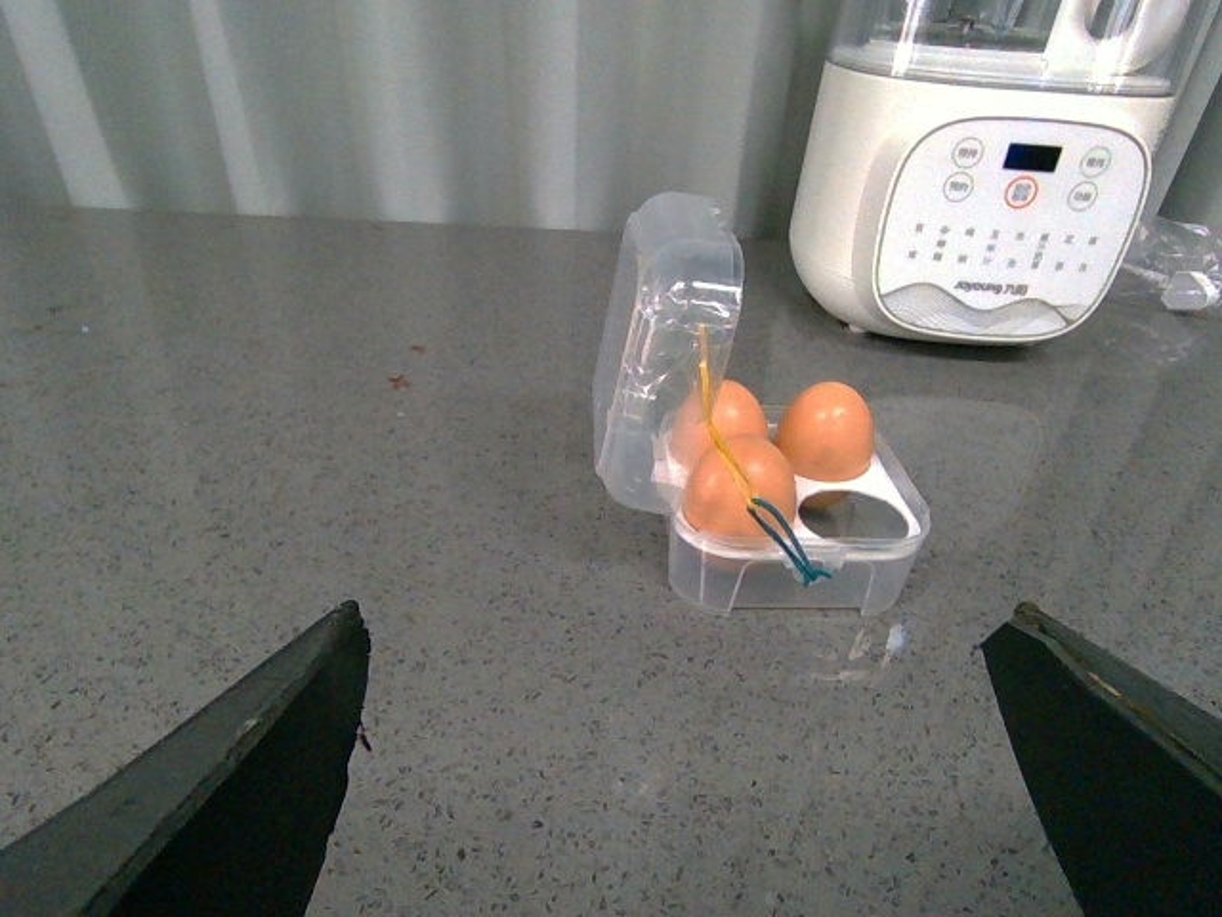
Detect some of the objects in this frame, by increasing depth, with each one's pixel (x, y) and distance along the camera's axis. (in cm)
clear plastic egg container: [676, 300], 23.1 cm
brown egg: [713, 499], 27.3 cm
brown egg: [825, 434], 31.1 cm
brown egg: [737, 411], 31.2 cm
white kitchen appliance: [976, 172], 43.7 cm
clear plastic bag: [1179, 266], 63.2 cm

